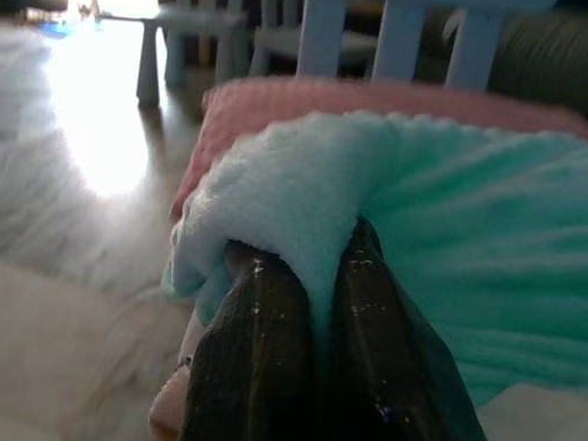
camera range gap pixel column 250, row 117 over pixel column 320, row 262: 32.6 centimetres
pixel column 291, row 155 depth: 9.0 centimetres
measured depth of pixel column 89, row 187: 100.6 centimetres
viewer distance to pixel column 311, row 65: 55.0 centimetres
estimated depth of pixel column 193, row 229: 9.1 centimetres
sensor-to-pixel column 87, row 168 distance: 107.9 centimetres
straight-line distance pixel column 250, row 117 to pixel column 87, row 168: 81.8 centimetres
